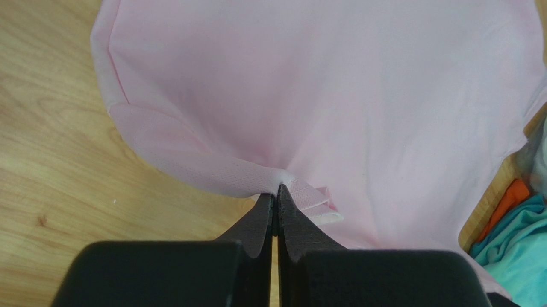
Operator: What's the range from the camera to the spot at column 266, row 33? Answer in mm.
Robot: about 231 millimetres
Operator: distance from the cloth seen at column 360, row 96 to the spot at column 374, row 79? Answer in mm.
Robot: about 26 millimetres
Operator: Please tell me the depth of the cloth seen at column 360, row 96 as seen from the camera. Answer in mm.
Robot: about 299 millimetres
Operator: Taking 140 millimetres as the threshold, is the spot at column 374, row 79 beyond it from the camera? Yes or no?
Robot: yes
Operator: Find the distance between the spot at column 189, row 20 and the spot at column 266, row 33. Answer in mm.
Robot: about 62 millimetres
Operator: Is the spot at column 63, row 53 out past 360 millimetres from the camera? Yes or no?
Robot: no
